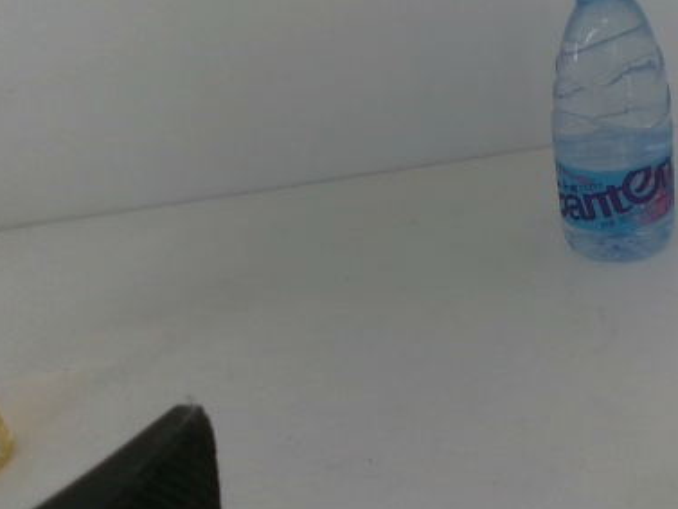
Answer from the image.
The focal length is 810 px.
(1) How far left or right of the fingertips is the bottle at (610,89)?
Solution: 9.2 cm to the right
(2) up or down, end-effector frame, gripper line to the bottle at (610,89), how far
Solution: 0.6 cm up
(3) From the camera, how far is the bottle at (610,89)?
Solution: 42.4 cm
